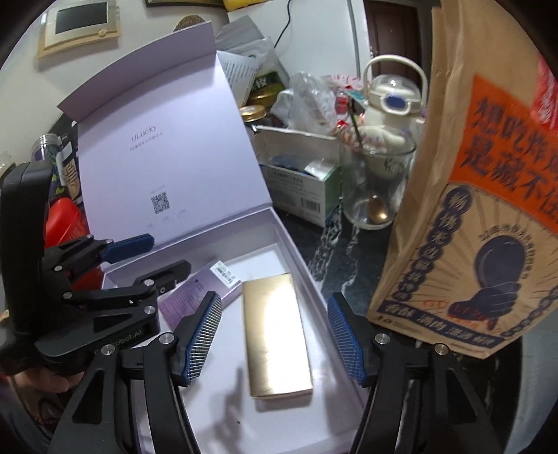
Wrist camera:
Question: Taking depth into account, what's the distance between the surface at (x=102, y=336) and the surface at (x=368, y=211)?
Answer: Approx. 27.0 centimeters.

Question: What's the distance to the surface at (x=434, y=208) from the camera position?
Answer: Approx. 7.7 centimeters.

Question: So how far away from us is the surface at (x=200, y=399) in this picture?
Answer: Approx. 14.9 centimeters.

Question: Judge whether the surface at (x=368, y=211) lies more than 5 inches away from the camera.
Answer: Yep.

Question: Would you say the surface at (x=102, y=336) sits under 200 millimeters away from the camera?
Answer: Yep.

